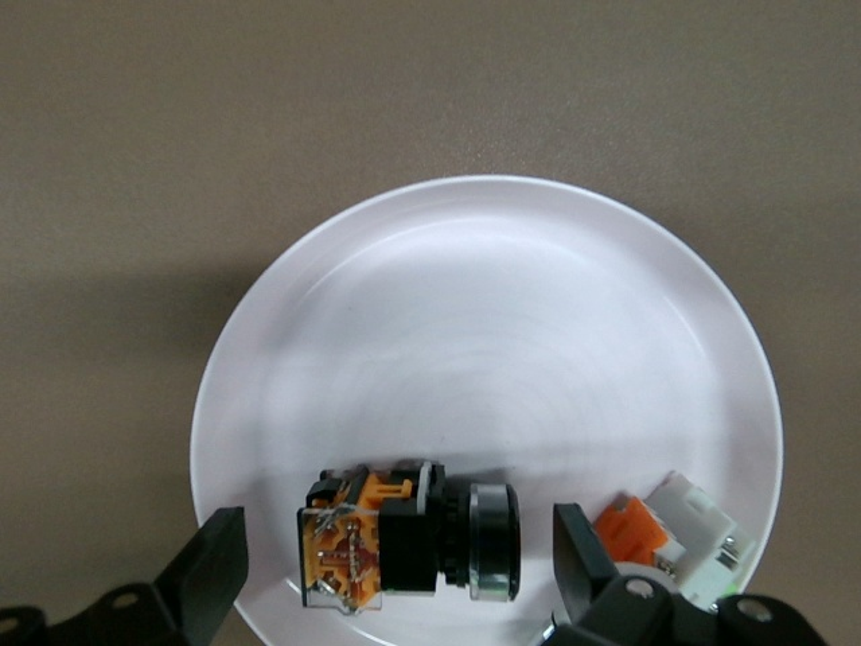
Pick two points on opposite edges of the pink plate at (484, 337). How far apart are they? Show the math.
Actual size ≈ 17.8 cm
Edge pixels: (194, 411), (779, 411)
Apparent size = 779 - 194 = 585 px
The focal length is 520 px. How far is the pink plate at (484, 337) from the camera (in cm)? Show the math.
Distance from the camera = focal length · actual size / apparent size = 520 · 17.8 / 585 = 15.8 cm
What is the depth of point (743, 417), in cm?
16.5
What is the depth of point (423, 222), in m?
0.162
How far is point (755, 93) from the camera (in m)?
0.162
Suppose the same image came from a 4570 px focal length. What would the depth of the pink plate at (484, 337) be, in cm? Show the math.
Distance from the camera = focal length · actual size / apparent size = 4570 · 17.8 / 585 = 139.1 cm
